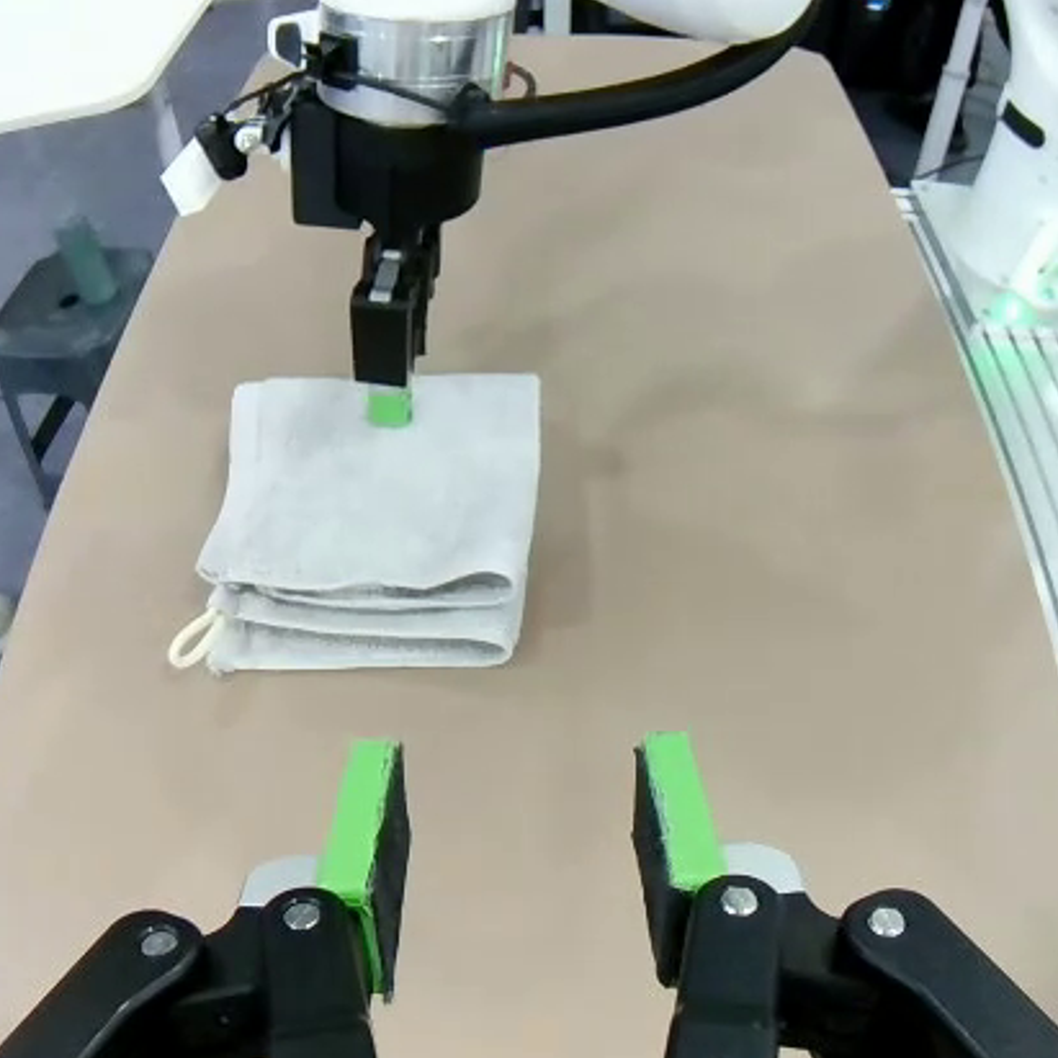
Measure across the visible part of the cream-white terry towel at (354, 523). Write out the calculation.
True size ≈ 18.1 cm
Opposite edges: (217, 523), (531, 523)
Size in pixels = 531 − 217 = 314 px
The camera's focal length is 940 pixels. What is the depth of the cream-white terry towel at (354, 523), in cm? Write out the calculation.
Distance from the camera = focal length × true size ÷ size in pixels = 940 × 18.1 ÷ 314 = 54.2 cm
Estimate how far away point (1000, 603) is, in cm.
48.7
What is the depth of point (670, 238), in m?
0.673
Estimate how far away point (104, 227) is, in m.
2.152
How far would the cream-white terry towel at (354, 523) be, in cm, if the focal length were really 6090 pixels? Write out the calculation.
Distance from the camera = focal length × true size ÷ size in pixels = 6090 × 18.1 ÷ 314 = 351.0 cm
